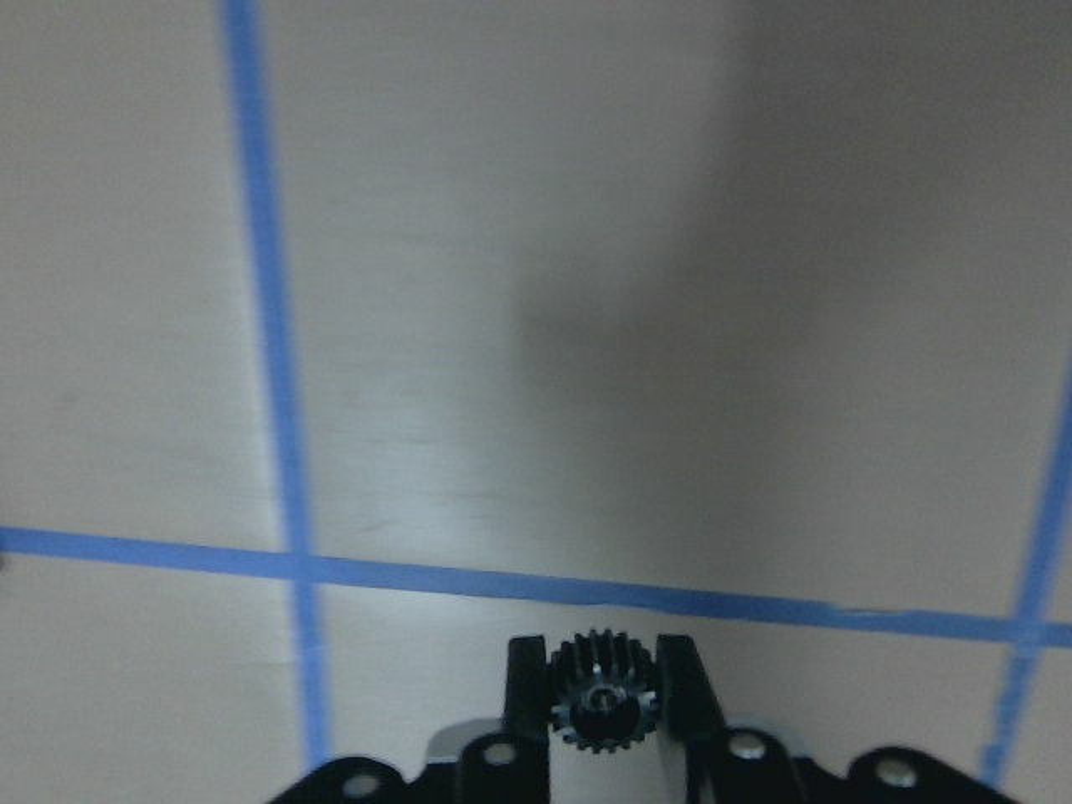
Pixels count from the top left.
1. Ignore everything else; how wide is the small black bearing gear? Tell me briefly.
0.018 m or so.
